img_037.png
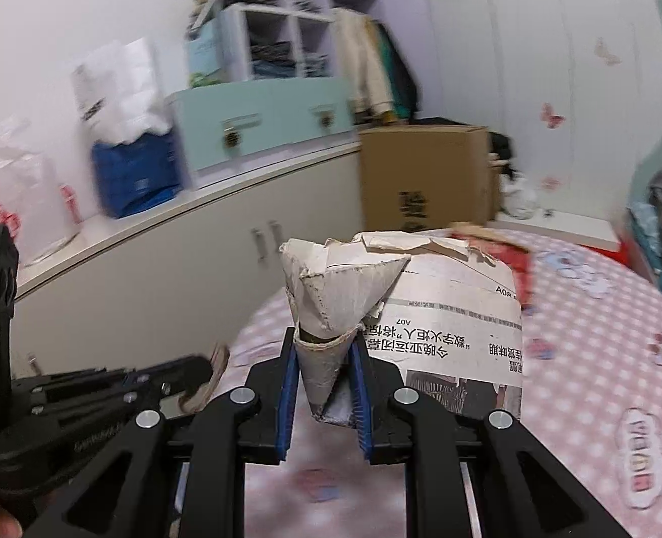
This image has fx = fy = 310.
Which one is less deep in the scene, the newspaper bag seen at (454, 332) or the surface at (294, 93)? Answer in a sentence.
The nearer one is the newspaper bag seen at (454, 332).
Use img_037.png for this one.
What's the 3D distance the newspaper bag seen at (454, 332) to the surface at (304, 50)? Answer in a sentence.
The distance is about 137.6 cm.
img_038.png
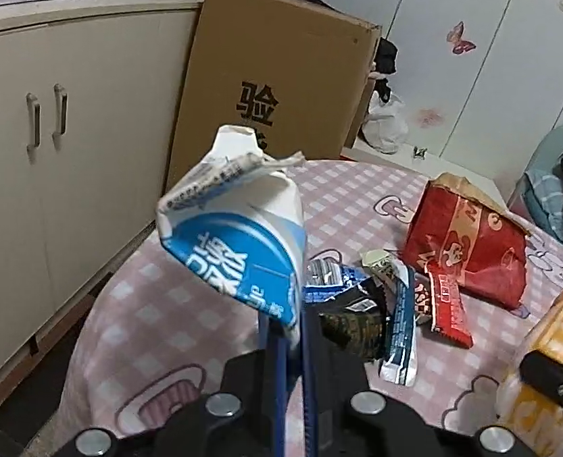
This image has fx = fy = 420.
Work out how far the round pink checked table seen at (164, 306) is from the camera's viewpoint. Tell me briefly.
22.4 cm, roughly.
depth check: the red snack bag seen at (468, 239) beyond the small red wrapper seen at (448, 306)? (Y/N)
Y
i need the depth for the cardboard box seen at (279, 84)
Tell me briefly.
99.1 cm, roughly.
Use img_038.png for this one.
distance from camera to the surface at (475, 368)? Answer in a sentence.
It's about 24.4 cm away.
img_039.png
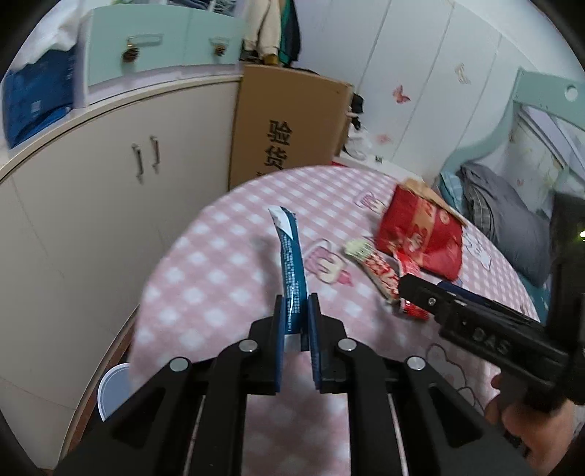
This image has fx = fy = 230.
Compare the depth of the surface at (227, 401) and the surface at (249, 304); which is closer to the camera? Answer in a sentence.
I'd say the surface at (227, 401).
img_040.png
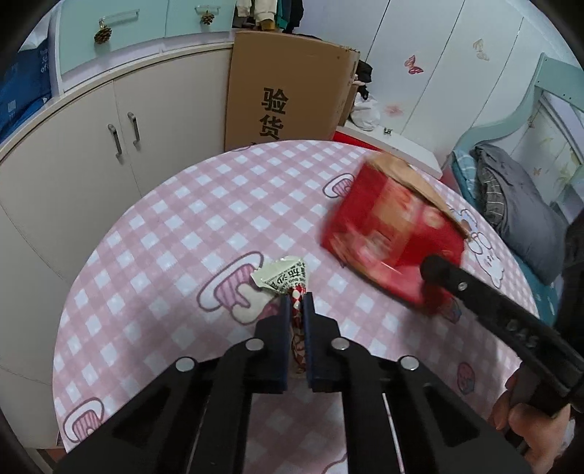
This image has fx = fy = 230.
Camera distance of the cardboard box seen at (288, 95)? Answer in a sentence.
I'd estimate 69.6 cm.
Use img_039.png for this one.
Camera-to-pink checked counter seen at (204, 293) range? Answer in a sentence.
That's 15.0 cm.
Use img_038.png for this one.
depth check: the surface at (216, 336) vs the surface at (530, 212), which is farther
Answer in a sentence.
The surface at (530, 212) is further away.
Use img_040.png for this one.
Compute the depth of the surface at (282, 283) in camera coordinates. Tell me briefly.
Estimated at 13.4 cm.
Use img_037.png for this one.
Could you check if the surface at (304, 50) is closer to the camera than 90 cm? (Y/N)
N
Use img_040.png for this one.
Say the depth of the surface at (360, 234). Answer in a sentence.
The depth is 15.0 cm.
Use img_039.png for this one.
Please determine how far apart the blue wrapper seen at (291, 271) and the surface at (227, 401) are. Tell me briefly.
About 8.7 cm apart.
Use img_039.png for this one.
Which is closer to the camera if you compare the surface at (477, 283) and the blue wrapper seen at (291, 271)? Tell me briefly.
The blue wrapper seen at (291, 271), it seems.
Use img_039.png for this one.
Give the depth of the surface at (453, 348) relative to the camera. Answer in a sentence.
The depth is 15.4 cm.
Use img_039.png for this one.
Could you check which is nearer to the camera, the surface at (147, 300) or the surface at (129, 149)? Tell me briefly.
Should be the surface at (147, 300).
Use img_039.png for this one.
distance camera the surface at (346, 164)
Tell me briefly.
Estimated at 124.1 cm.
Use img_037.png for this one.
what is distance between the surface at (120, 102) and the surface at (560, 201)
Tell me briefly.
Looks like 189.1 cm.
